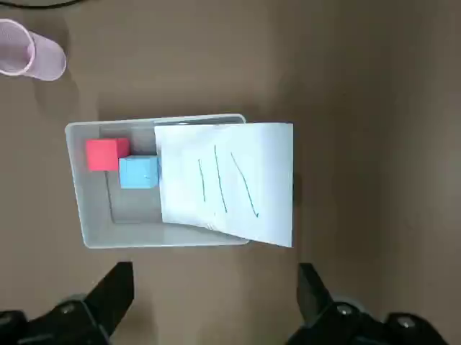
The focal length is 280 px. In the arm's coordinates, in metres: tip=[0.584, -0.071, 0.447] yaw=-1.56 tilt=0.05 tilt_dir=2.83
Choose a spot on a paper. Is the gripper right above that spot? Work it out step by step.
Paper: at (215, 180)
Going straight down, the gripper lands at: (233, 170)
Error right in the image ≈ -0.035 m
Error up in the image ≈ -0.025 m
Image right, in the arm's axes = (cos(yaw), sin(yaw)) = (cos(-1.56), sin(-1.56)) = (0.011, -1.000)
Image up, in the arm's axes = (-sin(yaw), cos(yaw)) = (1.000, 0.011)
Move = error right · image right + error up · image up = -0.035 · (0.011, -1.000) + (-0.025) · (1.000, 0.011) = (-0.025, 0.035) m
New position = tip + move = (0.584, -0.071) + (-0.025, 0.035) = (0.559, -0.036) m
Length of the move = √((-0.025)² + 0.035²) = 0.043 m
Lined up (within 0.02 m)? 0.043 ≥ 0.02, so no
